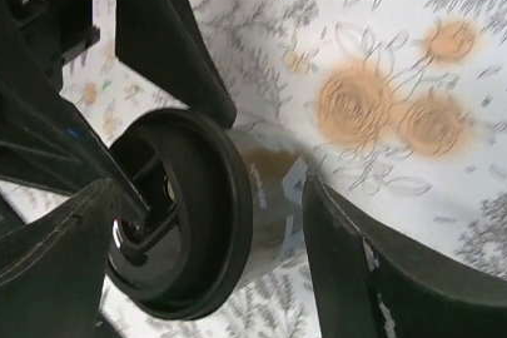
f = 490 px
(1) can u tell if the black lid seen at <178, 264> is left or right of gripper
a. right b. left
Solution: b
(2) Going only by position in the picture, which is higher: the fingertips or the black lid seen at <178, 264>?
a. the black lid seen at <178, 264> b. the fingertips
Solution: b
